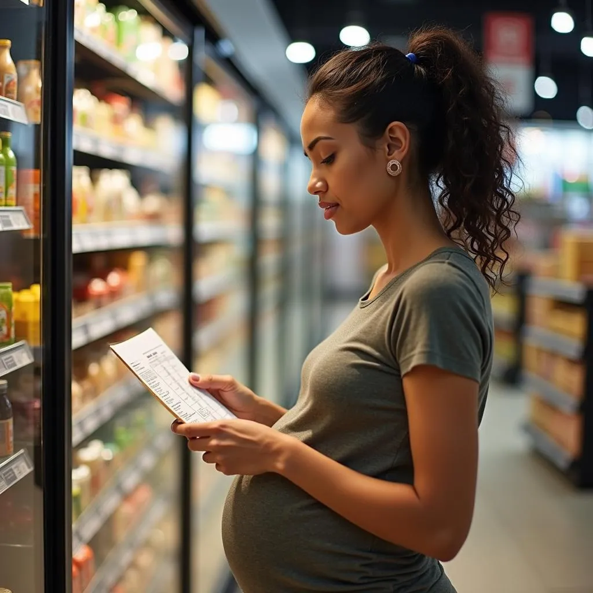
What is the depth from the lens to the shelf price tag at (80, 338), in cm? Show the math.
Opposite edges: (79, 325), (79, 347)
Actual size across the line of sight: about 6.3 cm
Apparent size = 347 - 325 = 22 px
Focal length: about 730 px
Distance = focal length * actual size / apparent size = 730 * 6.3 / 22 = 209.0 cm
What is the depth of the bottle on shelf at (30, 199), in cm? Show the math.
Opposite edges: (29, 168), (29, 237)
Actual size across the line of sight: about 15.2 cm
Apparent size = 237 - 168 = 69 px
Distance = focal length * actual size / apparent size = 730 * 15.2 / 69 = 160.8 cm
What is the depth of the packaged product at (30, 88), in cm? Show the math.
Opposite edges: (30, 59), (31, 123)
Actual size across the line of sight: about 13.9 cm
Apparent size = sqrt((31 - 30)^2 + (123 - 59)^2) = 64 px
Distance = focal length * actual size / apparent size = 730 * 13.9 / 64 = 158.5 cm
